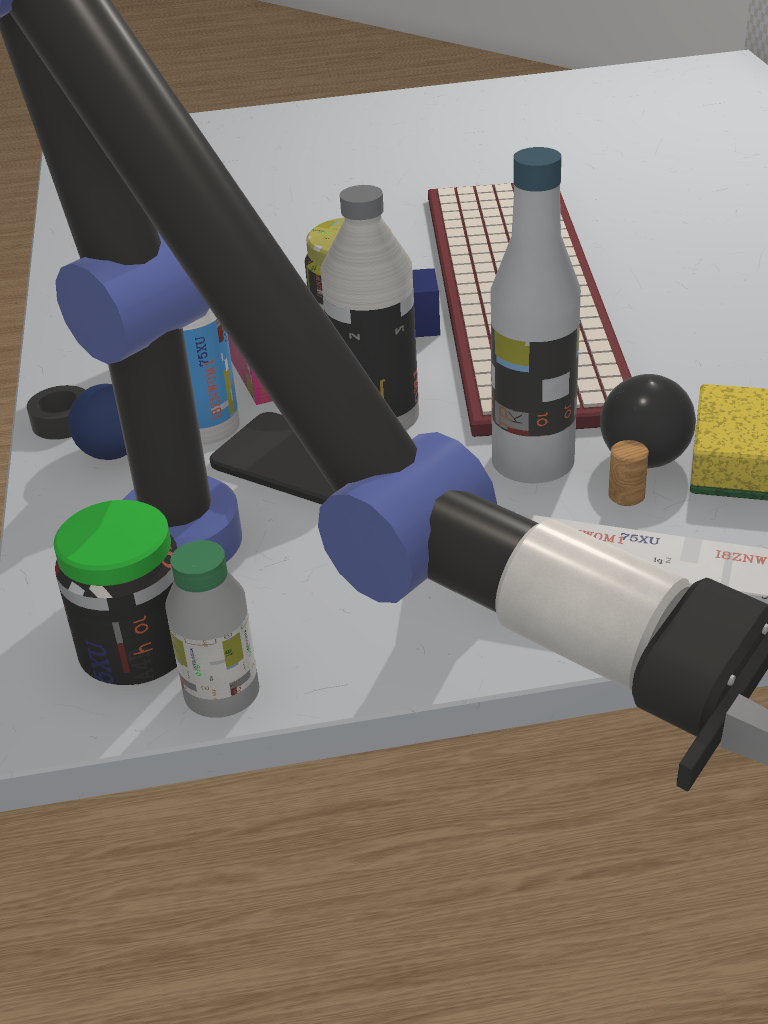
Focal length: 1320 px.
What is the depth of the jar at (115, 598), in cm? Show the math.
Actual size ≈ 11.0 cm
Opposite edges: (115, 500), (115, 684)
Size in the image = 684 - 500 = 184 px
Depth = focal length × actual size / size in the image = 1320 × 11.0 / 184 = 78.9 cm
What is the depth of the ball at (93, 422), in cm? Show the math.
Actual size ≈ 5.1 cm
Opposite edges: (87, 389), (101, 458)
Size in the image = √((101 - 87)² + (458 - 389)²) = 70 px
Depth = focal length × actual size / size in the image = 1320 × 5.1 / 70 = 96.2 cm
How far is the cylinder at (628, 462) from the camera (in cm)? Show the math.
Actual size ≈ 4.5 cm
Opposite edges: (625, 505), (630, 440)
Size in the image = √((630 - 625)² + (505 - 440)²) = 65 px
Depth = focal length × actual size / size in the image = 1320 × 4.5 / 65 = 91.4 cm
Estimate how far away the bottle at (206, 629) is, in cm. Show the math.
Actual size ≈ 4.4 cm
Opposite edges: (171, 635), (249, 622)
Size in the image = √((249 - 171)² + (635 - 622)²) = 79 px
Depth = focal length × actual size / size in the image = 1320 × 4.4 / 79 = 73.5 cm
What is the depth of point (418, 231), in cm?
128.7
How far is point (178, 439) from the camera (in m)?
0.833
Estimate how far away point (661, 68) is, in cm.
161.6
